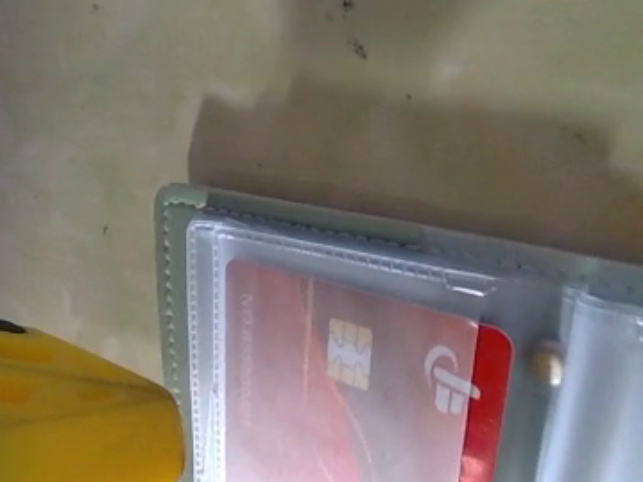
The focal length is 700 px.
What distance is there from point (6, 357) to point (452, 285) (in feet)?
0.245

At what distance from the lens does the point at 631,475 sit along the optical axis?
0.090m

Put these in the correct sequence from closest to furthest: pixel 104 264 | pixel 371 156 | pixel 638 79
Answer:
pixel 638 79, pixel 371 156, pixel 104 264

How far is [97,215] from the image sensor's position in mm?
162

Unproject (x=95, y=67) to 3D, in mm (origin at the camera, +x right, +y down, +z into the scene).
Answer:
(-49, -37, 152)

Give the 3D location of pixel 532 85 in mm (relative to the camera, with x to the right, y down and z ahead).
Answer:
(29, -21, 98)

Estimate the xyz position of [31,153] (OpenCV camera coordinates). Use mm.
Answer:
(-73, -22, 174)

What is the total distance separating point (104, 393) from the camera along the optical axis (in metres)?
0.109

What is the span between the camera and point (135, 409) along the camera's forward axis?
10.6cm

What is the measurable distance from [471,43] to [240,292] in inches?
2.49

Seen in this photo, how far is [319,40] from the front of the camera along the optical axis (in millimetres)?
117

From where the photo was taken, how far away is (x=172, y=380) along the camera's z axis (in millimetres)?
157

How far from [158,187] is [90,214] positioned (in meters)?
0.027

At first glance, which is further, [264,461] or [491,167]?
[264,461]

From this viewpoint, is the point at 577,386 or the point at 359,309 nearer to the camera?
the point at 577,386

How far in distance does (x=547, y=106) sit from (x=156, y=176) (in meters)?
0.082

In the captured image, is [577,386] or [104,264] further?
[104,264]

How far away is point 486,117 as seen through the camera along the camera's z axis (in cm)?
10.3

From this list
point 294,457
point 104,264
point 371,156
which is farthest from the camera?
point 104,264

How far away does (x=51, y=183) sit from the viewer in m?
0.171

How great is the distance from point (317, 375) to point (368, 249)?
27mm

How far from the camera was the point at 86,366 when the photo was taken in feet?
0.384
